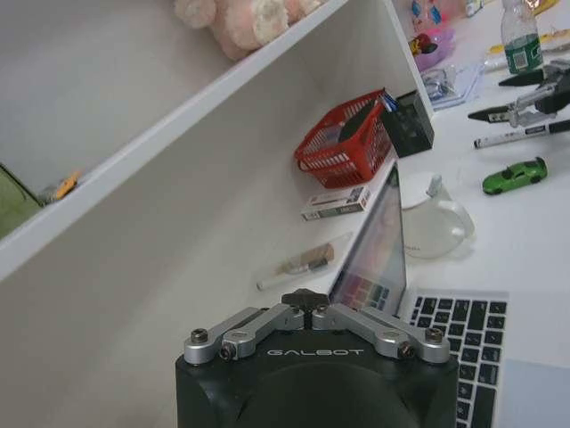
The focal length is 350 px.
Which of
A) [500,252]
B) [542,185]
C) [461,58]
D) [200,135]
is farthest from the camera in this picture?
[461,58]

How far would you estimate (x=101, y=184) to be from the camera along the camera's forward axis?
297mm

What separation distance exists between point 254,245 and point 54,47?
1.503 feet

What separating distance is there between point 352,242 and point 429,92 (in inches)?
29.24

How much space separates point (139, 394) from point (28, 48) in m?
0.518

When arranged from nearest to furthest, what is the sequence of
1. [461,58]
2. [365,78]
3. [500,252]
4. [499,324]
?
[499,324] < [500,252] < [365,78] < [461,58]

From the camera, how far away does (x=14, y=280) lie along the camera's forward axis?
17.33 inches

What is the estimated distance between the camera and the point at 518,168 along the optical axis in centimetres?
50.6

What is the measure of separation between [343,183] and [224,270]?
1.085ft

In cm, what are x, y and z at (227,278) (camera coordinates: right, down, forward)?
(-11.1, 11.4, 67.0)

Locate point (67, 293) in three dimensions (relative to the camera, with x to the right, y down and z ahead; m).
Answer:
(-0.300, 0.103, 0.480)

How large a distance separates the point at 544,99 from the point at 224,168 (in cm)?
51.4

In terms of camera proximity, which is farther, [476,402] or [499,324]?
[499,324]

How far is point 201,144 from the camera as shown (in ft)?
2.146

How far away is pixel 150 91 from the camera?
0.589m

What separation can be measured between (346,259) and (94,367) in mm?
432

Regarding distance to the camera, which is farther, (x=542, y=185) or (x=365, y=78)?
(x=365, y=78)

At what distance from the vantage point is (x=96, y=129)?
522mm

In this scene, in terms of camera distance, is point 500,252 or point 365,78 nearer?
point 500,252

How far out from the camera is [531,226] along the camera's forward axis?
0.446m

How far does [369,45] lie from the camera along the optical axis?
786 mm

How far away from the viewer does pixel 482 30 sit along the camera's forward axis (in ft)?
3.780

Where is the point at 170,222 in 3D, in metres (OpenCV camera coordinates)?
(-0.196, 0.006, 0.598)
